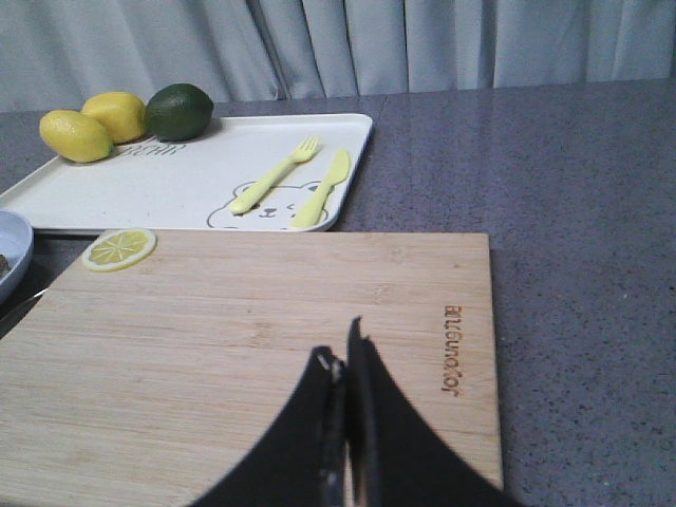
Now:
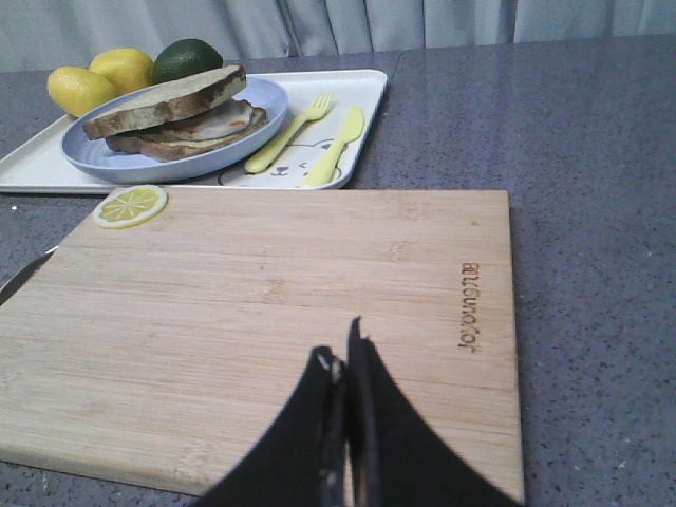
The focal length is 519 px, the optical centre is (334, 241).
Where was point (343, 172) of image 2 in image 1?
[330, 214]
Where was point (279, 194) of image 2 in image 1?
[266, 237]
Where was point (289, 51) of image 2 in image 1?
[278, 94]
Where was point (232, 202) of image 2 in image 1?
[221, 244]
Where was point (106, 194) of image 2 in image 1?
[96, 236]
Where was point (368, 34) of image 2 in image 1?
[354, 78]
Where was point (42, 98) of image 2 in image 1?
[34, 139]
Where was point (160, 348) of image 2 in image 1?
[146, 393]
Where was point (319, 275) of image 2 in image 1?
[305, 318]
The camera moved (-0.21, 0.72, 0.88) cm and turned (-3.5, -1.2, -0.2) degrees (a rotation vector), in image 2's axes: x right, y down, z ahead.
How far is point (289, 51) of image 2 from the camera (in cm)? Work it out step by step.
Same point in image 1: (278, 94)
Lens distortion: small
Corrected for the turn = (278, 94) rotated by (3.5, 1.2, 0.2) degrees = (289, 59)
Disparity in y = 59 - 51 = 8 px, too small to triangulate
Depth ≈ 74.4 cm
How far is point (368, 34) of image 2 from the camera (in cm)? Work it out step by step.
Same point in image 1: (354, 78)
Lens distortion: small
Corrected for the turn = (354, 78) rotated by (3.5, 1.2, 0.2) degrees = (366, 42)
Disparity in y = 42 - 34 = 8 px, too small to triangulate
Depth ≈ 70.7 cm
